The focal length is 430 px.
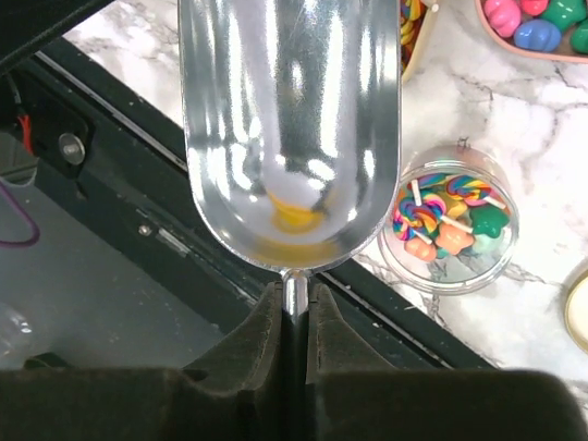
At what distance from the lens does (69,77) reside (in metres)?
0.401

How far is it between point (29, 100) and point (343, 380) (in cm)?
47.7

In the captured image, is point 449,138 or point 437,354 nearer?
point 449,138

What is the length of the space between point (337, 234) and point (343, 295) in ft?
0.823

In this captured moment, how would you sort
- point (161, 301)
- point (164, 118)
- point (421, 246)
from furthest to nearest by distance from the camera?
point (161, 301) → point (164, 118) → point (421, 246)

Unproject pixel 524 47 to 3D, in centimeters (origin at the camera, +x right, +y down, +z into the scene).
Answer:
(12.7, -9.6, 23.1)

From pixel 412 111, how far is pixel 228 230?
7.97 inches

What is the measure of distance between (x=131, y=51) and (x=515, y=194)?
0.319 m

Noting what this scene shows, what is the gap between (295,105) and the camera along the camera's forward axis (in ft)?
0.431

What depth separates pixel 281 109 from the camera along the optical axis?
13.2 centimetres

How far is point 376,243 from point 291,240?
0.218 metres

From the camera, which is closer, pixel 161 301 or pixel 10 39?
pixel 10 39

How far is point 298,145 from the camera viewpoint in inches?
5.24

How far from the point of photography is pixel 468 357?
341mm

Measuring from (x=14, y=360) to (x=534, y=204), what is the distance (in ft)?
2.250

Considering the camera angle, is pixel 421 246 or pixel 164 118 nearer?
pixel 421 246

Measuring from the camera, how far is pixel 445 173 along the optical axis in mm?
246

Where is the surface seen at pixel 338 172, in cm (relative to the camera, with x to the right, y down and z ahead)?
(1.4, -1.5, 13.1)

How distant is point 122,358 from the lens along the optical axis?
0.523 metres

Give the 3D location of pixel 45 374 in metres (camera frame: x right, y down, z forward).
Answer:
(-0.020, 0.013, 0.036)

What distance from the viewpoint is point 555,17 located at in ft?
0.740

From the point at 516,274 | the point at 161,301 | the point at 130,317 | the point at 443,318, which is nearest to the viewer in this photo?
the point at 516,274

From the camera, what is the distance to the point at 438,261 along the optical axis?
0.322 meters
